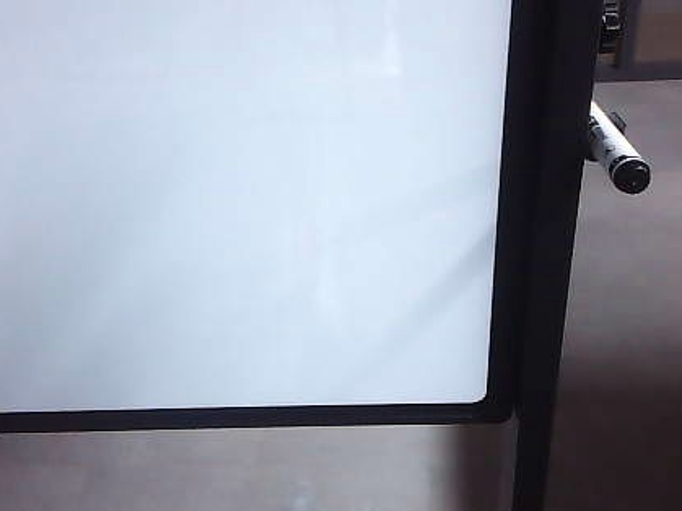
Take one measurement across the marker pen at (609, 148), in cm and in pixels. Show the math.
True size ≈ 4.6 cm
Opposite edges: (589, 114), (637, 193)
Apparent size = √((637 − 589)² + (193 − 114)²) = 92 px
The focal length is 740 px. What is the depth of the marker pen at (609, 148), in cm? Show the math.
Distance = focal length × true size ÷ apparent size = 740 × 4.6 ÷ 92 = 37.0 cm
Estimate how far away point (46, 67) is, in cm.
35.8
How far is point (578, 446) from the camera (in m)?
1.374
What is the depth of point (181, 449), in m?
1.423
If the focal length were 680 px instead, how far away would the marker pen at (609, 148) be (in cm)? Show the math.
Distance = focal length × true size ÷ apparent size = 680 × 4.6 ÷ 92 = 34.0 cm
